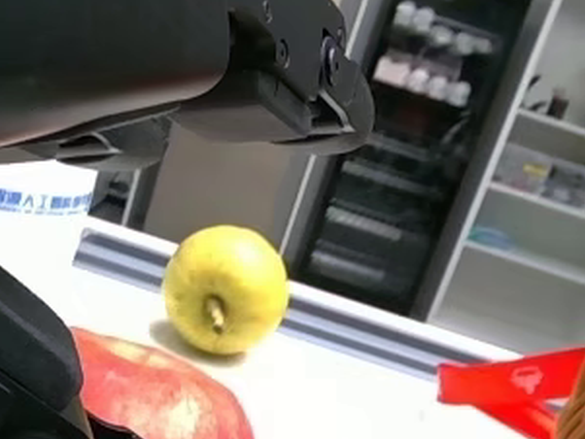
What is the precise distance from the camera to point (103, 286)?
16.52 inches

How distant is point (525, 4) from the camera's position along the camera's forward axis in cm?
360.1

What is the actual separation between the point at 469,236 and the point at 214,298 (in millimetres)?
3459

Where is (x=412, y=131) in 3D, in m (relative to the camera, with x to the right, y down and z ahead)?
(0.547, -0.401, 3.664)

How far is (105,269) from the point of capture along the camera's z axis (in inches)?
17.77

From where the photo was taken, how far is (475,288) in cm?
375.9

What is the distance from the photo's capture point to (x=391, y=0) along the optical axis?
356.0 centimetres

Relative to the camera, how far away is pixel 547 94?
3701 millimetres

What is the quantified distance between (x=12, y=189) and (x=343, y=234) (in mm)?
3401

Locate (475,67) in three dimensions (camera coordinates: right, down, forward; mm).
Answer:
(816, -682, 3634)

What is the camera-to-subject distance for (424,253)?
3.74 metres

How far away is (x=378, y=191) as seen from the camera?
3.68 metres

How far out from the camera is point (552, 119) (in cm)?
366.4

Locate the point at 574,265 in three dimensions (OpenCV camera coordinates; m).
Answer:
(1.326, 0.223, 3.766)

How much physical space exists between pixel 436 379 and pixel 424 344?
0.07 metres

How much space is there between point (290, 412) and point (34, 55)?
0.28m
